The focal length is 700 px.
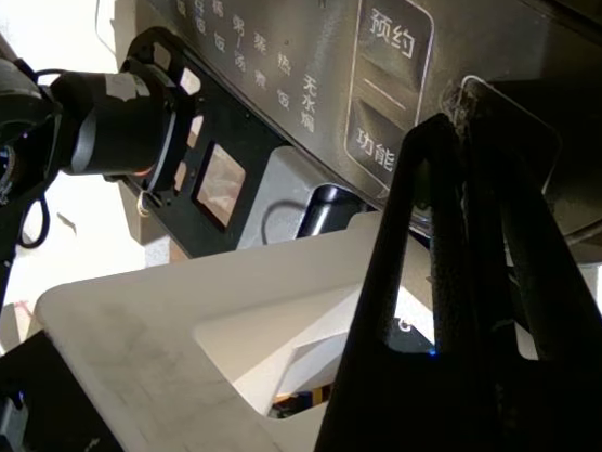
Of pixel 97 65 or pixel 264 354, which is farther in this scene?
pixel 97 65

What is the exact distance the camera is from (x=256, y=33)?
0.176 meters

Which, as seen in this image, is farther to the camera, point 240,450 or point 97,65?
point 97,65

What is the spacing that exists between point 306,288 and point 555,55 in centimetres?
27.7

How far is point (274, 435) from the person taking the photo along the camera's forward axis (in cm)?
28.1

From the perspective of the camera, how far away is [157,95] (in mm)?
596

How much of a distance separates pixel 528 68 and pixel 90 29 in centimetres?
74.8

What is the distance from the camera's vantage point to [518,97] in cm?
11.4

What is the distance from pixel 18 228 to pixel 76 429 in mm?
366

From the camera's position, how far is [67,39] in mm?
842

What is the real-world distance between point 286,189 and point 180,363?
0.228 meters

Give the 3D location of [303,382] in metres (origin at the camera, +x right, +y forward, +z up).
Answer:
(0.003, 0.414, -0.089)

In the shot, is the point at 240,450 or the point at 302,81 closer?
the point at 302,81

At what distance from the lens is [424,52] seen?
0.421 feet

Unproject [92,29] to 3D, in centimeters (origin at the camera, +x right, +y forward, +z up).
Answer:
(-22.3, 77.8, 21.4)

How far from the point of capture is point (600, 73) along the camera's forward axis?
0.100 metres

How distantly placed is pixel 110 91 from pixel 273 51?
43.4 cm

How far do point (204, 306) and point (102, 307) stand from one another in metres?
0.045

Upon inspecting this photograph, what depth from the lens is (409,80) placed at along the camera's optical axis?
135 millimetres

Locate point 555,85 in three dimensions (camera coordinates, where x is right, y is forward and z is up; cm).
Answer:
(4.1, 10.7, 2.3)

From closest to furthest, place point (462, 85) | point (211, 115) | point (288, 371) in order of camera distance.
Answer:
point (462, 85)
point (288, 371)
point (211, 115)

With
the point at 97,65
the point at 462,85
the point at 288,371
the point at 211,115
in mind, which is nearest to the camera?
the point at 462,85

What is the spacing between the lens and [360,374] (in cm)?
8.0
